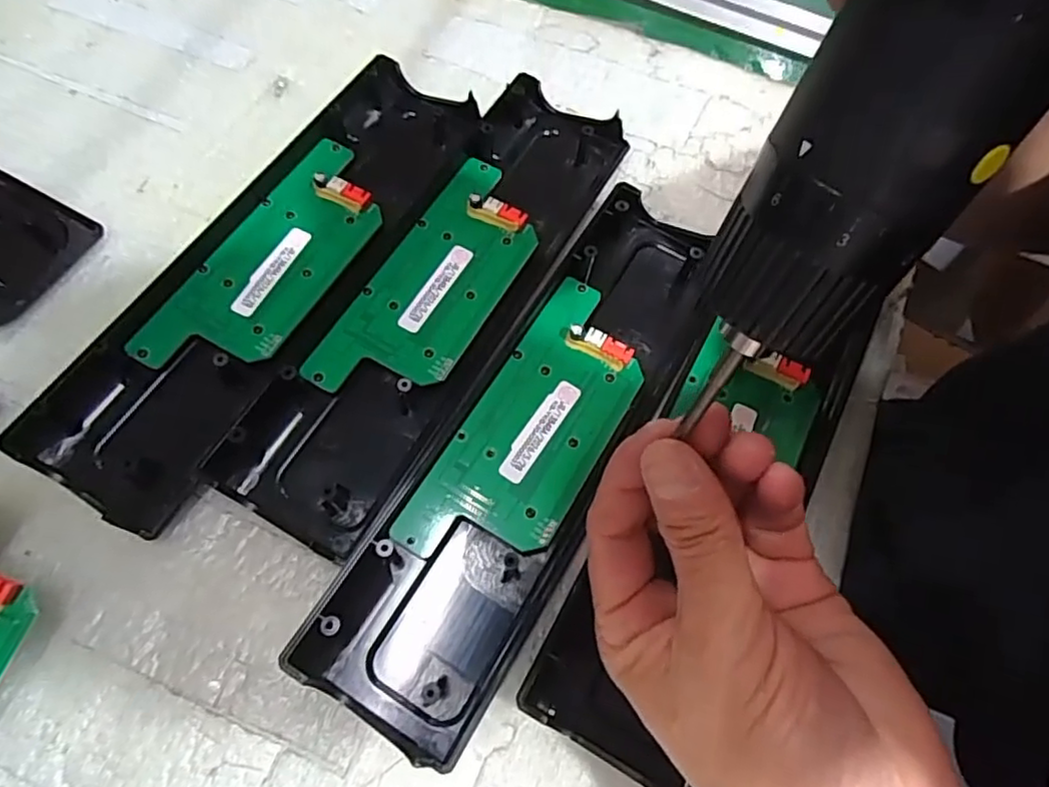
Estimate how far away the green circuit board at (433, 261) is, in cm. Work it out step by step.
Opposite edges: (499, 169), (322, 390)
Real span ≈ 12.8 cm
Apparent span = √((499 - 322)² + (390 - 169)²) = 283 px
Focal length ≈ 610 px
Depth = focal length × real span / apparent span = 610 × 12.8 / 283 = 27.6 cm
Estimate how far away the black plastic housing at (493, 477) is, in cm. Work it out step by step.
Opposite edges: (694, 231), (363, 720)
Real span ≈ 24.4 cm
Apparent span = √((694 - 363)² + (720 - 231)²) = 590 px
Depth = focal length × real span / apparent span = 610 × 24.4 / 590 = 25.2 cm
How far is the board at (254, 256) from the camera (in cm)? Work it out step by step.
Opposite edges: (353, 152), (147, 368)
Real span ≈ 13.6 cm
Apparent span = √((353 - 147)² + (368 - 152)²) = 298 px
Depth = focal length × real span / apparent span = 610 × 13.6 / 298 = 27.8 cm
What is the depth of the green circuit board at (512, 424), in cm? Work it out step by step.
Opposite edges: (599, 293), (415, 555)
Real span ≈ 13.4 cm
Apparent span = √((599 - 415)² + (555 - 293)²) = 320 px
Depth = focal length × real span / apparent span = 610 × 13.4 / 320 = 25.5 cm
